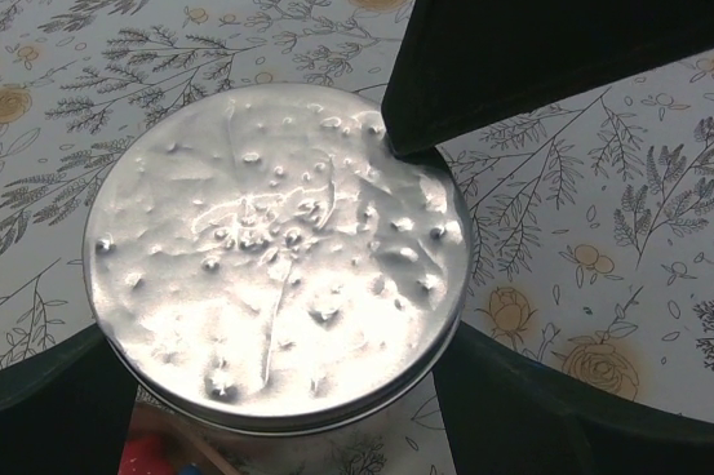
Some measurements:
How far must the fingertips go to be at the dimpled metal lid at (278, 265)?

4.8 cm from the fingertips.

